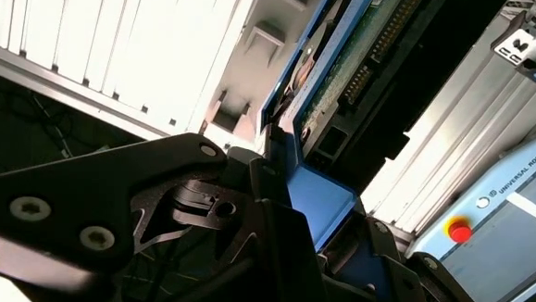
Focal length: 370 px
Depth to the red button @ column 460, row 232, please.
50.8 cm

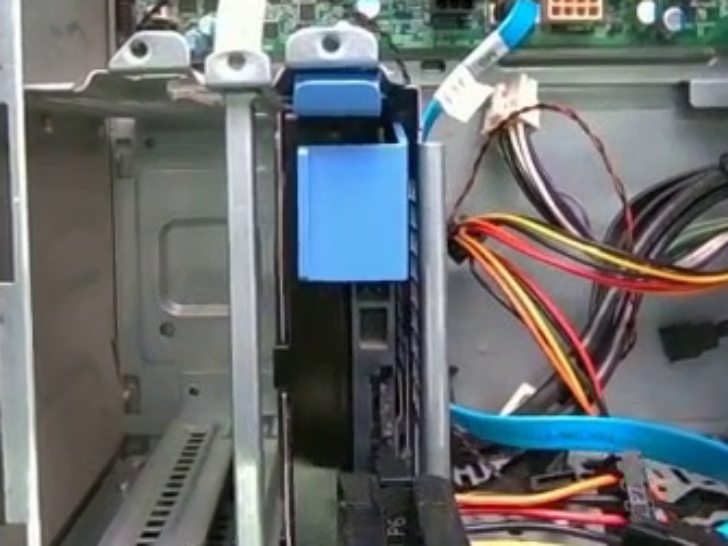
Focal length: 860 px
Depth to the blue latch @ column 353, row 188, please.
16.5 cm

